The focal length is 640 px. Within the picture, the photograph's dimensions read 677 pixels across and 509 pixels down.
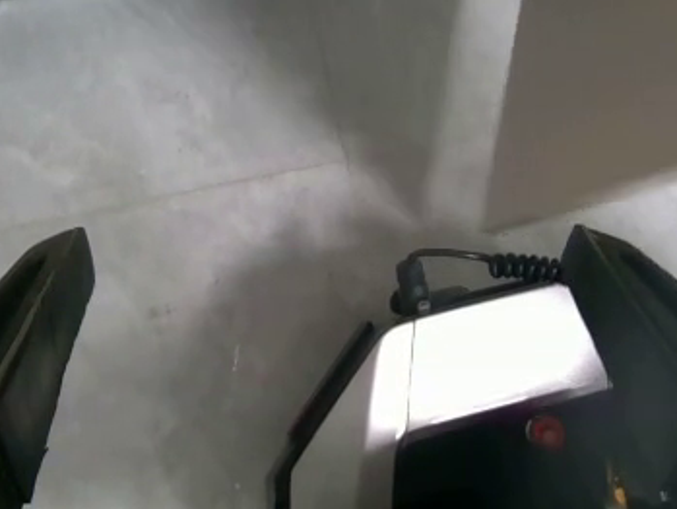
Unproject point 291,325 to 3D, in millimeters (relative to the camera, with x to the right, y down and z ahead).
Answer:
(-57, 86, 769)

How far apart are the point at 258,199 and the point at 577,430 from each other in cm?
42.9

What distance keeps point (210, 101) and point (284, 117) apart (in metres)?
0.091

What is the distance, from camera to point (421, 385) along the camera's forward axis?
0.538 m

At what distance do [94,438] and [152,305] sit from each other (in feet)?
0.552

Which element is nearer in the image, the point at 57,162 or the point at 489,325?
the point at 489,325

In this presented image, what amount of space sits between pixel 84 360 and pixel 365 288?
1.134 ft

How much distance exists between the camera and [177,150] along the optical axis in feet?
2.478

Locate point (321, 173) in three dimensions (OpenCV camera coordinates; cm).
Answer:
(-2.3, -9.8, 78.8)

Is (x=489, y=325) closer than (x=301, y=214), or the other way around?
(x=489, y=325)

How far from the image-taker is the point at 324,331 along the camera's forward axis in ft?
2.545

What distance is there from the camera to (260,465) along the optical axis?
748 millimetres

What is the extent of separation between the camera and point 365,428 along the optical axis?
523 mm

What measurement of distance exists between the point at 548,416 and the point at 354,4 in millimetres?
537

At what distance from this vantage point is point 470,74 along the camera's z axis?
2.737 ft

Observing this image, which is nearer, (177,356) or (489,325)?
(489,325)

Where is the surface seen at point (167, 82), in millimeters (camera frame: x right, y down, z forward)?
(-205, -205, 756)

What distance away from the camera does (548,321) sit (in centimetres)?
55.4

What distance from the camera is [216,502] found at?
73.9 cm

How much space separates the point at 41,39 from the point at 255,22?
0.828 feet

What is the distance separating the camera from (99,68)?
2.431ft
